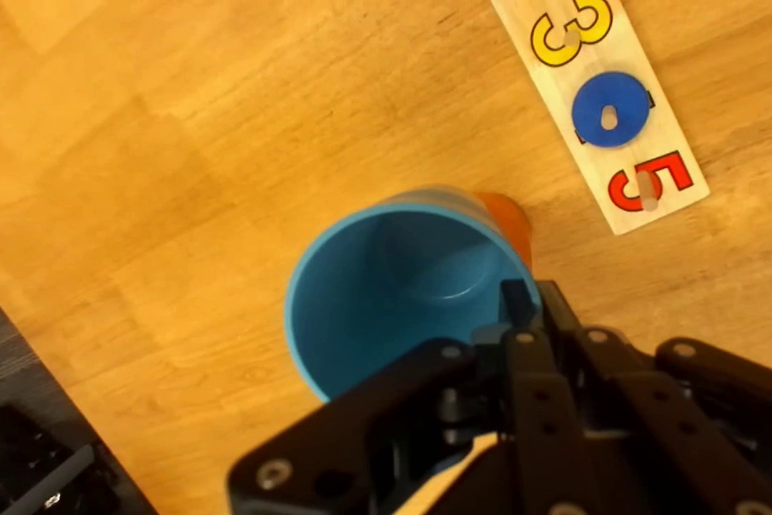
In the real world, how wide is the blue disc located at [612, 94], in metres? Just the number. 0.038
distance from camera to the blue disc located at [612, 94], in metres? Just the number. 0.263
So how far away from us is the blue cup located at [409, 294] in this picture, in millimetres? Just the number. 241
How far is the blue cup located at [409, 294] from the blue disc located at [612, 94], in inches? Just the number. 5.6
